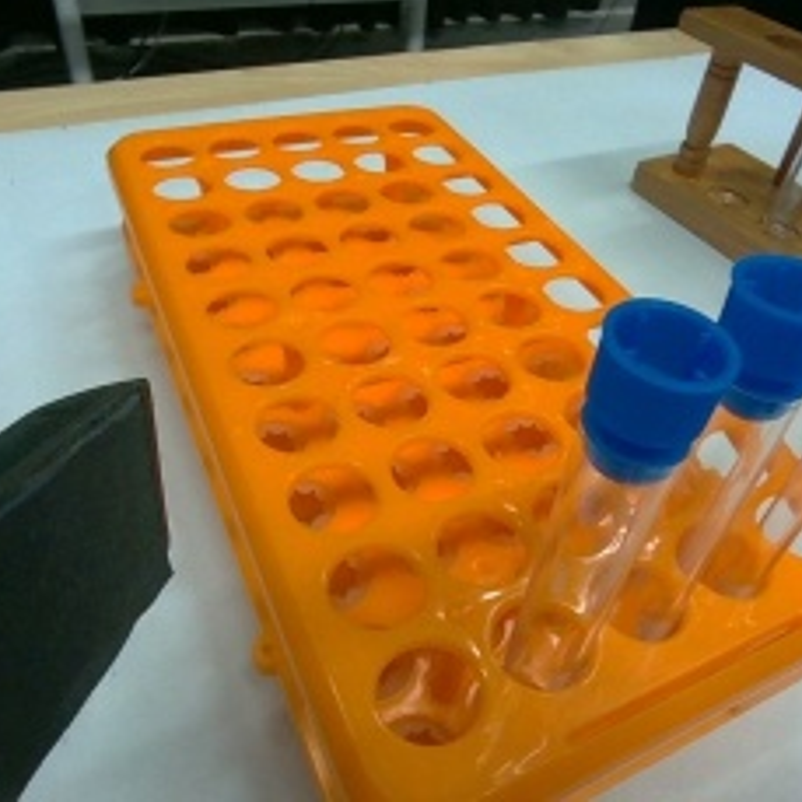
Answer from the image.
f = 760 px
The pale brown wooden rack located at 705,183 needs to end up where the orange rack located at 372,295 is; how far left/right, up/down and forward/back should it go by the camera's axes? 14.0 centimetres to the left, 7.1 centimetres down, 15.1 centimetres back.
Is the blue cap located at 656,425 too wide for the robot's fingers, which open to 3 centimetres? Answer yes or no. No.
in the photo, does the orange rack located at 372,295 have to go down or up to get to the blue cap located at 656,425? Down.
